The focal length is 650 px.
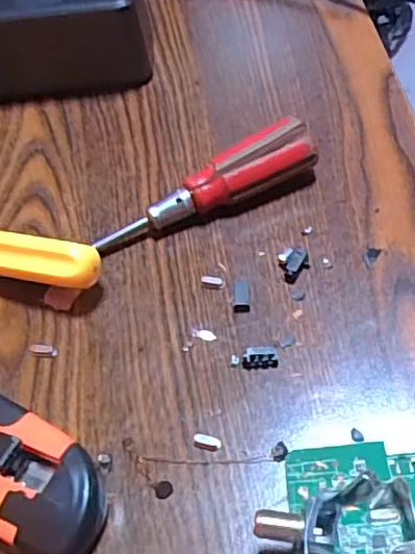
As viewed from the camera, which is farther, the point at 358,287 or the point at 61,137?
the point at 61,137

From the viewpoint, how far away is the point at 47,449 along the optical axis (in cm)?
23.2

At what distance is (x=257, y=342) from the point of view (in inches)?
10.47

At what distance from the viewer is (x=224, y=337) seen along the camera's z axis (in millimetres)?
269

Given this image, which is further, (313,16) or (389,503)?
(313,16)

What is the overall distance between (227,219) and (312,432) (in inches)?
4.52

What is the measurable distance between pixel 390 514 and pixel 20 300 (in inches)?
7.11

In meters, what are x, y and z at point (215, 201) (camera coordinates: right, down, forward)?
(0.004, -0.035, 0.301)

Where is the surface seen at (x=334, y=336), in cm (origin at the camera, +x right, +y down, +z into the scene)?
(5.3, 2.5, 26.2)

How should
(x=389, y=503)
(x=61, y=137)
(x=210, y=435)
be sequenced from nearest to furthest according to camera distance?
(x=389, y=503)
(x=210, y=435)
(x=61, y=137)

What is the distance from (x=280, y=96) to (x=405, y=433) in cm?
20.6

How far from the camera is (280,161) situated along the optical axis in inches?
11.83

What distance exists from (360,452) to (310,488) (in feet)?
0.08

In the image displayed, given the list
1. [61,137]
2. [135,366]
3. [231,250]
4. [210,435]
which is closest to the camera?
[210,435]

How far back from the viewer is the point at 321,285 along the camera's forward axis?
278mm

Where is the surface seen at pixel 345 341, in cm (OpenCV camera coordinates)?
(5.7, 2.6, 26.0)

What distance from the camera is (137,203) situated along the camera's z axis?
1.056 feet

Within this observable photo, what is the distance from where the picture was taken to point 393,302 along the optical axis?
26.6cm

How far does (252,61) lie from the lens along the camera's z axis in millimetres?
378

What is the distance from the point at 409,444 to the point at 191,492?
80mm

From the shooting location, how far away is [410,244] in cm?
28.3

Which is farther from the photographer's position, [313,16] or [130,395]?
[313,16]

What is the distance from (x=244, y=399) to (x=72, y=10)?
0.22 meters
